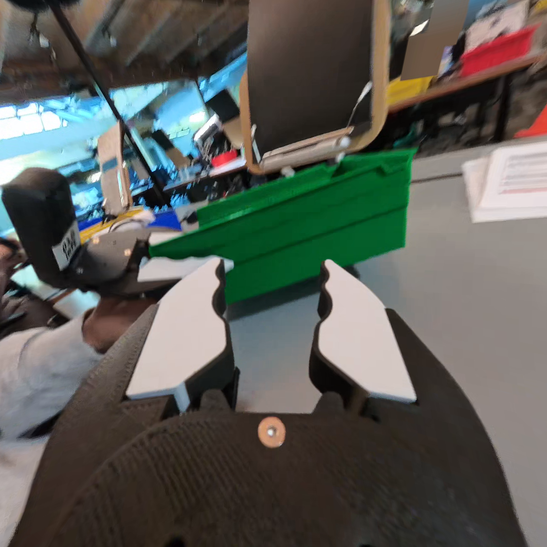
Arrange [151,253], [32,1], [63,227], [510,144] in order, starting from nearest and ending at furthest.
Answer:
[63,227] → [151,253] → [510,144] → [32,1]

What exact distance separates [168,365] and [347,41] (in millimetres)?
577

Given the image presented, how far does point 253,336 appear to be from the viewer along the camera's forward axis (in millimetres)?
301

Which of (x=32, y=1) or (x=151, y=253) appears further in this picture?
(x=32, y=1)

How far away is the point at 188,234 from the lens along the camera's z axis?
23.1 centimetres

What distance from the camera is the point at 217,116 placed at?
206.2 centimetres

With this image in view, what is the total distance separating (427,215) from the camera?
0.39 metres

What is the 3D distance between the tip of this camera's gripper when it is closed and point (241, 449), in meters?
0.11

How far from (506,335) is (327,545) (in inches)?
9.93

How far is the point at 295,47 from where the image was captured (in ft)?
1.53

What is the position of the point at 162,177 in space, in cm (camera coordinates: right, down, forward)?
(-239.1, -207.7, 495.8)

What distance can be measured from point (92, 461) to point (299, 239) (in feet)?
0.74

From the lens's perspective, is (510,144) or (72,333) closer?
(72,333)

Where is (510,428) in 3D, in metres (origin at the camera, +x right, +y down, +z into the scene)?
(0.157, 0.103, 0.152)

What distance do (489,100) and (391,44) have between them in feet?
9.92

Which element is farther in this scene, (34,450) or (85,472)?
(34,450)

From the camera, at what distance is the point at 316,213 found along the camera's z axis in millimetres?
237

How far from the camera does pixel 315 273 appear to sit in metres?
0.28

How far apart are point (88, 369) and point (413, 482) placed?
0.34m

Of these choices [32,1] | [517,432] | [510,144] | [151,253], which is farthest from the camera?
[32,1]

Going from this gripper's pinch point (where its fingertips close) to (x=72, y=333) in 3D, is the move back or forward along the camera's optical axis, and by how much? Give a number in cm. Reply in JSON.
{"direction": "forward", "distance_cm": 11.2}

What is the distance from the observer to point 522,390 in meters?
0.17

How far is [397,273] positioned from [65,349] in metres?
0.41

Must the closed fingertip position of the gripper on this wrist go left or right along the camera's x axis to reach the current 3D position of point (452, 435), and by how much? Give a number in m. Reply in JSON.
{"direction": "right", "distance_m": 0.043}

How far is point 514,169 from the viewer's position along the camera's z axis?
41.4 cm

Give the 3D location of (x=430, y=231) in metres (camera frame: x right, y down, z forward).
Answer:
(0.242, -0.064, 0.352)

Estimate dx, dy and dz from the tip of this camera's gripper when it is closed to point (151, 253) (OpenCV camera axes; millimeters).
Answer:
(-128, -14, 94)
